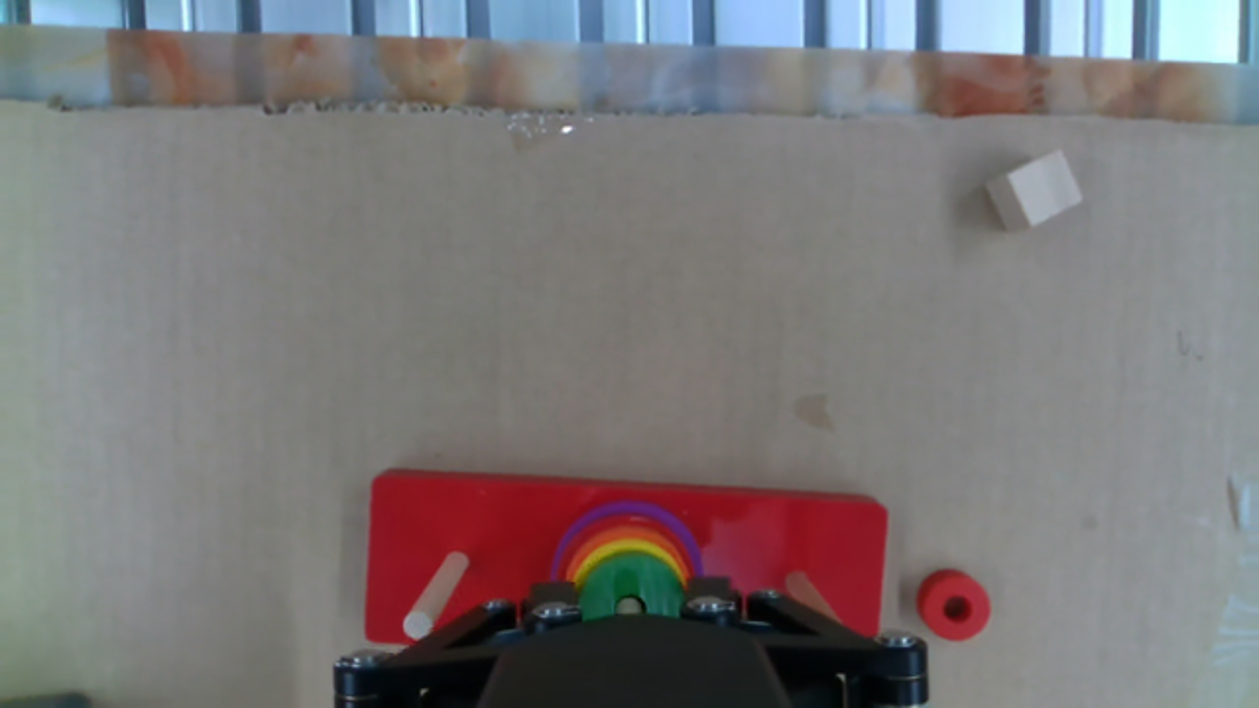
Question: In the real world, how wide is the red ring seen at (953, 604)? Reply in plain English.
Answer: The red ring seen at (953, 604) is approximately 2.5cm in width.

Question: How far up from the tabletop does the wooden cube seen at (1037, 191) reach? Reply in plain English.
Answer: The wooden cube seen at (1037, 191) rises 2.2cm from the tabletop.

